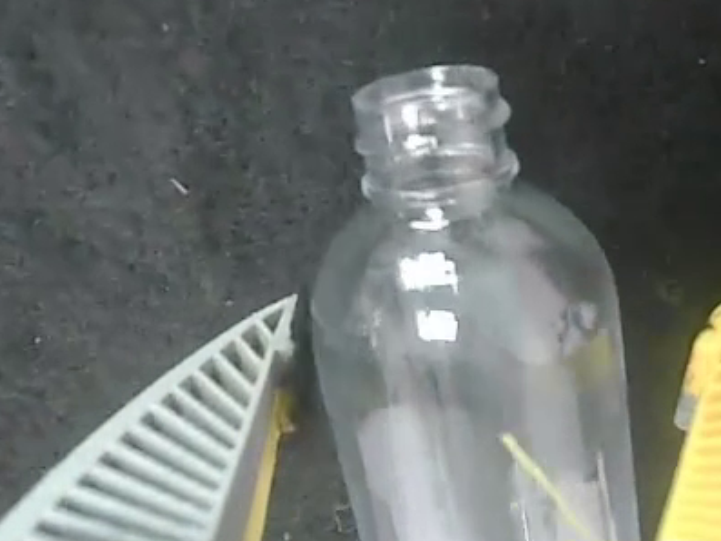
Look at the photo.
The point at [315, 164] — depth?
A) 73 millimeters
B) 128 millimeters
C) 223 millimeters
B)

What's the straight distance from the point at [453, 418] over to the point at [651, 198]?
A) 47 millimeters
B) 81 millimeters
A)

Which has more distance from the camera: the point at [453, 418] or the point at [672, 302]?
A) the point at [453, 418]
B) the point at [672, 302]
B)

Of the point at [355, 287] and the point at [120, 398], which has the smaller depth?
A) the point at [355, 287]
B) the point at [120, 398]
A)

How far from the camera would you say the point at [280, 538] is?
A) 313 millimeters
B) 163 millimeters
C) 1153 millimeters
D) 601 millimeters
B)

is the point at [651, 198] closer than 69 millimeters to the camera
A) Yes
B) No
B)

